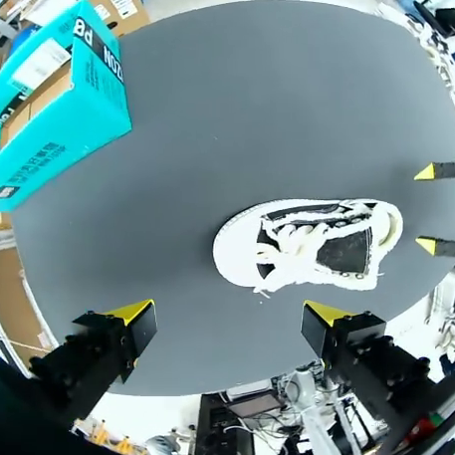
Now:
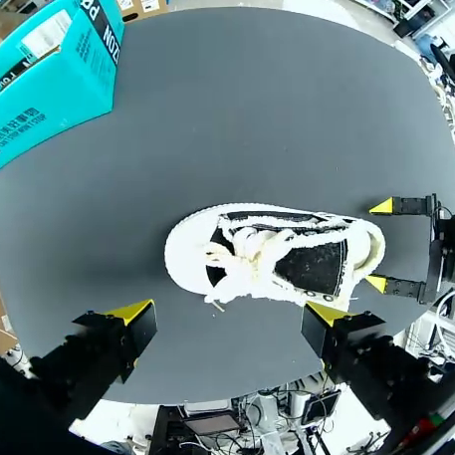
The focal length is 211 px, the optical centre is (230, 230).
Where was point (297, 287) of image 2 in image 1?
[334, 270]
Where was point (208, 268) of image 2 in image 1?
[259, 265]
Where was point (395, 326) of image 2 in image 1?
[421, 291]
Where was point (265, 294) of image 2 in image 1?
[307, 279]
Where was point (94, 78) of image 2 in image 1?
[109, 102]
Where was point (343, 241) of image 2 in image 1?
[368, 228]
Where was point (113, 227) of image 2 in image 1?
[159, 240]
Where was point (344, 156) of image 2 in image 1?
[357, 143]
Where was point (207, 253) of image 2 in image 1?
[258, 253]
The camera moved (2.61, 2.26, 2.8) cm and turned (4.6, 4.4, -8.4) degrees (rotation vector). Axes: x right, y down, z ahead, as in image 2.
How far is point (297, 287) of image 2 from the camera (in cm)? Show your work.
Same point in image 1: (334, 270)
Lens distortion: too large to triangulate
Depth ≈ 16.9 cm
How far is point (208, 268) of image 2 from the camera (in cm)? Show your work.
Same point in image 1: (259, 265)
Lens distortion: small
With the camera's turn undone = (259, 265) rotated by (-4.6, -4.4, 8.4) degrees = (236, 285)
Parallax in x = 236 - 208 = 28 px
Pixels from centre = 236 - 230 = 6 px
Depth = (focal length * move right - pixels from centre * move ahead) / parallax = (211 * 2.61 - 6 * 2.8) / 28 = (550.71 - 16.8) / 28 = 533.91 / 28 = 19.1 cm
